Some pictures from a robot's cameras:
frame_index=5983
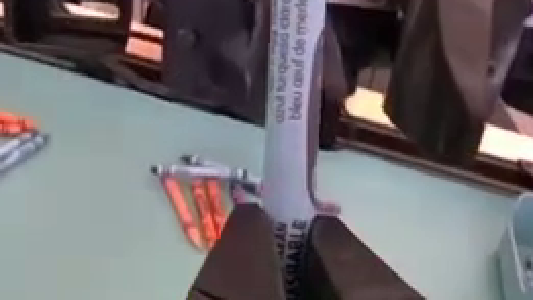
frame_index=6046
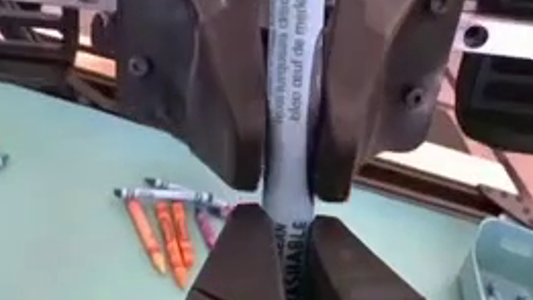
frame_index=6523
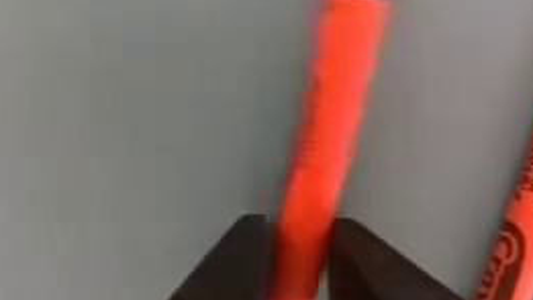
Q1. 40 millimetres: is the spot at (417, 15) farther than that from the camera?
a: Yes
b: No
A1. a

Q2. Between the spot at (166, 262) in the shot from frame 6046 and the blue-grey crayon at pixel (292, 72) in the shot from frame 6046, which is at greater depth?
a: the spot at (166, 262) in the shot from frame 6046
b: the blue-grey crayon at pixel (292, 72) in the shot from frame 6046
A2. a

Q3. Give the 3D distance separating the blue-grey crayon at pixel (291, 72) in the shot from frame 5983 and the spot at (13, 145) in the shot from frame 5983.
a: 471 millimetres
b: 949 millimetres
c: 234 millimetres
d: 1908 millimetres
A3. a

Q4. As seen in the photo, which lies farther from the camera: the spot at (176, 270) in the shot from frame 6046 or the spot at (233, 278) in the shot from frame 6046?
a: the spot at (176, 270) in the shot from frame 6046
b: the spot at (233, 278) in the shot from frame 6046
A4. a

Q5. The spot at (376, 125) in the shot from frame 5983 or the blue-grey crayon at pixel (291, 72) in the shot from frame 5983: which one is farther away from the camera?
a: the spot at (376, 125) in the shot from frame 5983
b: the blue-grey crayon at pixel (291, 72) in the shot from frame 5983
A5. a

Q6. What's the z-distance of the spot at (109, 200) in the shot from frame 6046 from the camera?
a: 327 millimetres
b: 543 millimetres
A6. b

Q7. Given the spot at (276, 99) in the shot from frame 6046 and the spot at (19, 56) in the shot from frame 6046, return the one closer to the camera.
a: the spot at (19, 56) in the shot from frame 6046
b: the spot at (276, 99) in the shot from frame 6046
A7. b

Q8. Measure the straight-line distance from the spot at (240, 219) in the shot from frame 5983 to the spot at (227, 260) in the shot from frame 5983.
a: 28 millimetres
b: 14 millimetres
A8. b

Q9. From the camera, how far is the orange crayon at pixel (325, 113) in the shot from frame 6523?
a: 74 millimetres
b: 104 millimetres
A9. b

